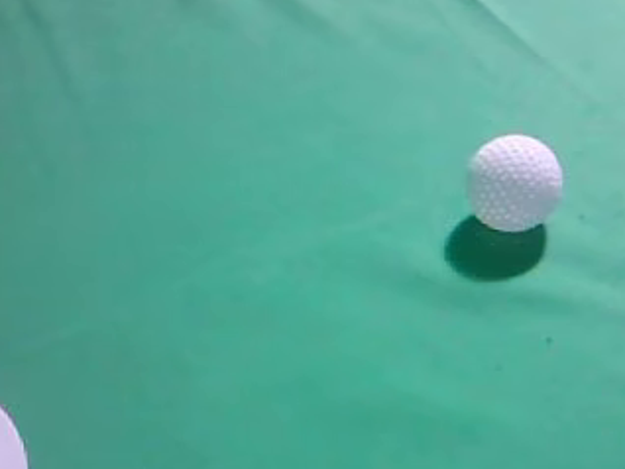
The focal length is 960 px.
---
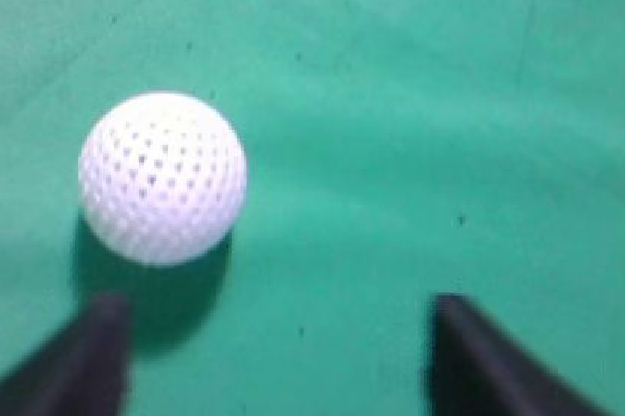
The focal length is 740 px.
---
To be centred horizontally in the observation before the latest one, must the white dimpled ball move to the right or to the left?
Left
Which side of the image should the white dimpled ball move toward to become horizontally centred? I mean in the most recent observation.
Right
